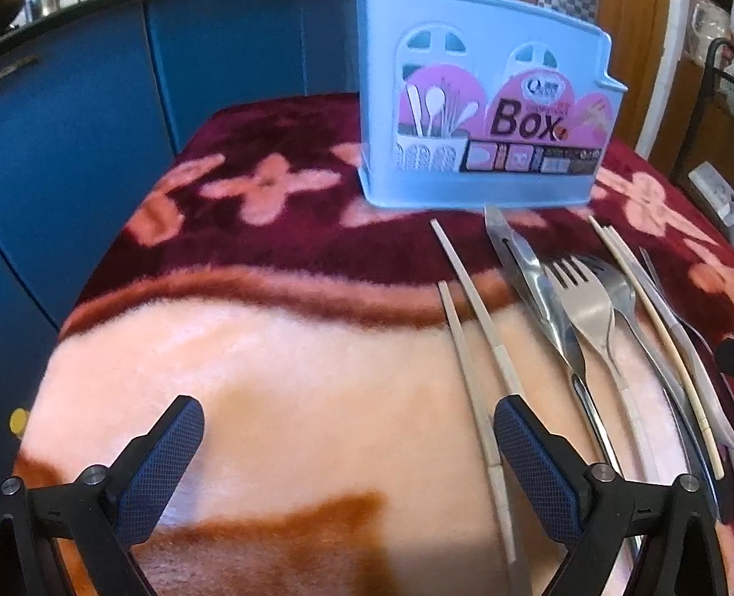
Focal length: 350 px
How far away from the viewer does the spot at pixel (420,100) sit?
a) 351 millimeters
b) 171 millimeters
b)

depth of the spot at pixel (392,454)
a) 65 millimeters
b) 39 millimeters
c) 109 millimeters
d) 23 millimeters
c)

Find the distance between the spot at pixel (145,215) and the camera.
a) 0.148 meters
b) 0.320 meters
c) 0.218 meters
c)

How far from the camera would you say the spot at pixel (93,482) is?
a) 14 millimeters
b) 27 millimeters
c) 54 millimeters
c)

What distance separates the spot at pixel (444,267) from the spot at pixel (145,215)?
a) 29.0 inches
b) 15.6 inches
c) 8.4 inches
c)

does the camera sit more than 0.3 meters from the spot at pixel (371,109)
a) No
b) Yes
a)

